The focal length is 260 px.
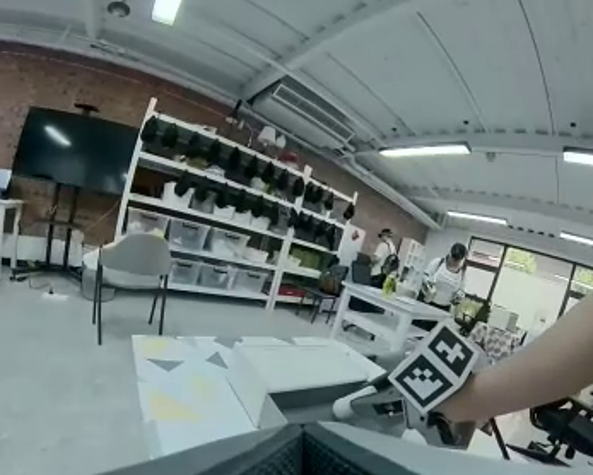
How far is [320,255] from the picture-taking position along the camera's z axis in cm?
413.2

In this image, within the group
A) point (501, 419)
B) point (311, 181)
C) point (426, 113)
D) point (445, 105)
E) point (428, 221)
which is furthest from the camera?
point (428, 221)

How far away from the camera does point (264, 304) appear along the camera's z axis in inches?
140.18

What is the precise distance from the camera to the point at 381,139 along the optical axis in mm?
3935

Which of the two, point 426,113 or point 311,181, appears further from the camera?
point 311,181

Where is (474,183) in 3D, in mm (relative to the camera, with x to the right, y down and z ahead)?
(3132, -1086, 4183)

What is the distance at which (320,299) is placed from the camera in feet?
12.362

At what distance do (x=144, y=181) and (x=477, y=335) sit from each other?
4606mm

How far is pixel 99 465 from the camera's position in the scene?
60.9 cm

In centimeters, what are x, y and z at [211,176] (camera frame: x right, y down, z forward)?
(-94.7, -70.1, 287.6)

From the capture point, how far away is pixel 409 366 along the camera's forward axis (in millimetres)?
266

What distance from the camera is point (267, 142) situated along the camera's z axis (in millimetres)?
3297

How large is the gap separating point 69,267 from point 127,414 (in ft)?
7.700

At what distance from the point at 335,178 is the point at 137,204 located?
10.598 feet

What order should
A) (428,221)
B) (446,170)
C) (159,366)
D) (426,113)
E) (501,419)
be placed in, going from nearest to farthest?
(159,366), (501,419), (426,113), (446,170), (428,221)

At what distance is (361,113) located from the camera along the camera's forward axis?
3.550 m

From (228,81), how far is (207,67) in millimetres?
356

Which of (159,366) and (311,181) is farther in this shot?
(311,181)

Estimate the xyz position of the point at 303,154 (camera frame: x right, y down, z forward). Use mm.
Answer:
(110, -1358, 4271)

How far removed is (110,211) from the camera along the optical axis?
2683 millimetres

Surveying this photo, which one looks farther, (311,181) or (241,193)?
(311,181)

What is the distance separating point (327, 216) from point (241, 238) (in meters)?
1.437

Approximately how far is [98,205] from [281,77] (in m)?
2.576
